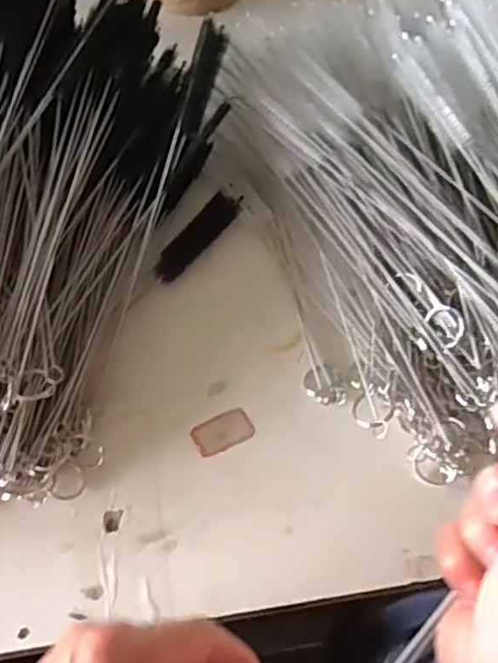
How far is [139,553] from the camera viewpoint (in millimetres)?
366

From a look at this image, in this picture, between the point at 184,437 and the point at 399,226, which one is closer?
the point at 184,437

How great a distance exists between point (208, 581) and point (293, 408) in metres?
0.117

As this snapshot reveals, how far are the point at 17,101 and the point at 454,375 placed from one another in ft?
1.038

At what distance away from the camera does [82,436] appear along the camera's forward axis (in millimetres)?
389

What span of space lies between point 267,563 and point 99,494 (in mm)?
105

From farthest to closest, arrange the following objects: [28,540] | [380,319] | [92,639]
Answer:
[380,319]
[28,540]
[92,639]

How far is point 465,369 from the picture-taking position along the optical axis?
405 mm

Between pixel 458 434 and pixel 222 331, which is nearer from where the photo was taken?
pixel 458 434

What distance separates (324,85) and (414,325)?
178mm

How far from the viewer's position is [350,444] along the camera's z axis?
0.397m

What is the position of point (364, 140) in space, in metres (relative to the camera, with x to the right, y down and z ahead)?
(0.077, -0.126, 0.471)

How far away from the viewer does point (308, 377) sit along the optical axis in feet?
1.400

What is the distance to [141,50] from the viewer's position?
473 millimetres

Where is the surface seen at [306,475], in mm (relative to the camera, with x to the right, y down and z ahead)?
(33, 85, 391)

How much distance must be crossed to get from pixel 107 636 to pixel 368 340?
0.811 feet

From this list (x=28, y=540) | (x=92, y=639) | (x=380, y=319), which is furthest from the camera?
(x=380, y=319)

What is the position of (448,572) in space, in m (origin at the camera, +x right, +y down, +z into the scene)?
(0.091, 0.110, 0.303)

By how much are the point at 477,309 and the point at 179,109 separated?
0.226 meters

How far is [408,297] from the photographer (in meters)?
0.433

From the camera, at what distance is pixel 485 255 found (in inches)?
17.27

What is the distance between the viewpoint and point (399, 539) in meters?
0.367
